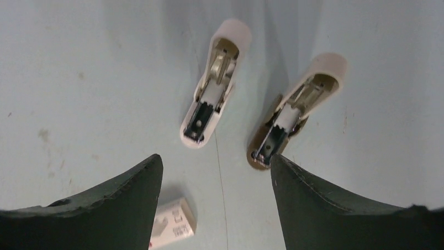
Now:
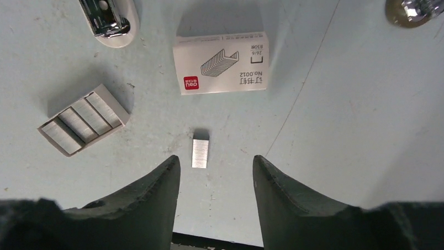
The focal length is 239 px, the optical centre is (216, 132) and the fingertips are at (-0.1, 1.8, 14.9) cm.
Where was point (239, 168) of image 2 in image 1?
out of view
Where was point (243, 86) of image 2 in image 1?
[178, 237]
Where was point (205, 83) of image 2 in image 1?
[155, 241]
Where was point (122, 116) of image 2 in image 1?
out of view
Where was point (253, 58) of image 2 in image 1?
[176, 219]
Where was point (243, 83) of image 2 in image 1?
[177, 235]
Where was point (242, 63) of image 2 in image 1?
[170, 224]
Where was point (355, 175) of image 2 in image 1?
out of view
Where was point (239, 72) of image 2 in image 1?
[172, 229]
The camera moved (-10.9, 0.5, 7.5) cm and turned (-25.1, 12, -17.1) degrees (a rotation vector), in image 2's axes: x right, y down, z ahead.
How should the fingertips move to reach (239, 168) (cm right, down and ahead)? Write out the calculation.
In image 1: out of view, so can't triangulate
Estimated depth ≈ 19.8 cm
Right of the camera = (x − centre x) × depth / focal length = (239 − 216) × 19.8 / 239 = 1.9 cm
Down from the camera = (y − centre y) × depth / focal length = (168 − 132) × 19.8 / 239 = 3.0 cm
Offset = (right, down, depth) − fingertips = (1.9, 3.0, 19.8) − (-0.1, 1.8, 14.9) = (2.0, 1.2, 4.9) cm
Between the fingers? no
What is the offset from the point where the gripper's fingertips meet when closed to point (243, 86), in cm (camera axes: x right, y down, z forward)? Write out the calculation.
In image 1: (178, 237)
Lens distortion: small
Corrected for the turn = (178, 237) rotated by (25.1, -12, 17.1) degrees = (115, 108)
Shift in x = 115 − 243 = -128 px
Pixels from centre = 115 − 216 = -101 px
Depth = (focal length × move right − pixels from centre × move ahead) / shift = (239 × (-10.9) − (-101) × 7.5) / (-128) = (-2605.1 − (-757.5)) / (-128) = -1847.6 / (-128) = 14.4 cm
Right of the camera = (x − centre x) × depth / focal length = (243 − 216) × 14.4 / 239 = 1.6 cm
Down from the camera = (y − centre y) × depth / focal length = (86 − 132) × 14.4 / 239 = -2.8 cm
Offset = (right, down, depth) − fingertips = (1.6, -2.8, 14.4) − (-0.1, 1.8, 14.9) = (1.7, -4.6, -0.5) cm
Between the fingers? no
